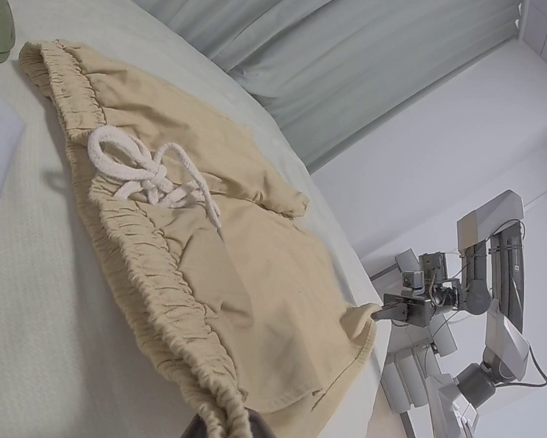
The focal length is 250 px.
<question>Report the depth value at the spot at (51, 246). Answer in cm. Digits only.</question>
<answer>8.8</answer>
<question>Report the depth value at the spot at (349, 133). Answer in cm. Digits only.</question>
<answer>219.8</answer>
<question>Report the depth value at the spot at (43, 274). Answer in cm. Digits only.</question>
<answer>7.7</answer>
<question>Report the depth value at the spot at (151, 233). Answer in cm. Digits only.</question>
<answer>11.4</answer>
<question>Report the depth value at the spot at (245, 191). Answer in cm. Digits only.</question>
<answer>28.1</answer>
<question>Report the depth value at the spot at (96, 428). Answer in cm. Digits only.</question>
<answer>5.6</answer>
